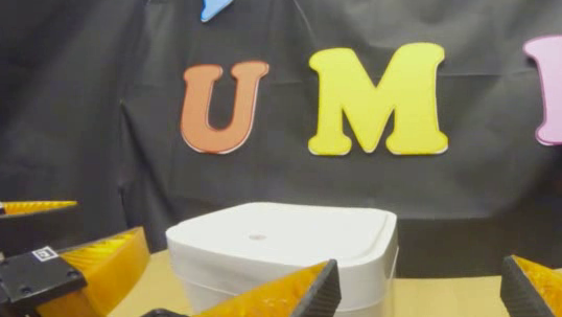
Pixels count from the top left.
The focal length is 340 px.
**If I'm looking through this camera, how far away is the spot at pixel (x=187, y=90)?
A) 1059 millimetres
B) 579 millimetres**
A

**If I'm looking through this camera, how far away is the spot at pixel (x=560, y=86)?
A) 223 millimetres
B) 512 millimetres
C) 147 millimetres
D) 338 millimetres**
B

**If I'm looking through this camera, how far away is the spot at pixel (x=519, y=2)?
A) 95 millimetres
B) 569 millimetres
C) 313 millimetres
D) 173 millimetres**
B

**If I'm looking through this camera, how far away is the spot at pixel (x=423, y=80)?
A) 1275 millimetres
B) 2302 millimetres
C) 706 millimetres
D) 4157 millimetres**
C

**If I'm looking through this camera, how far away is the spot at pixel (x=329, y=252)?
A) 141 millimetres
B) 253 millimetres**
B

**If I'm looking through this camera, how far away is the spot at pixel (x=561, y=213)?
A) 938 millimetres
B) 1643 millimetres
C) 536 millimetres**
C

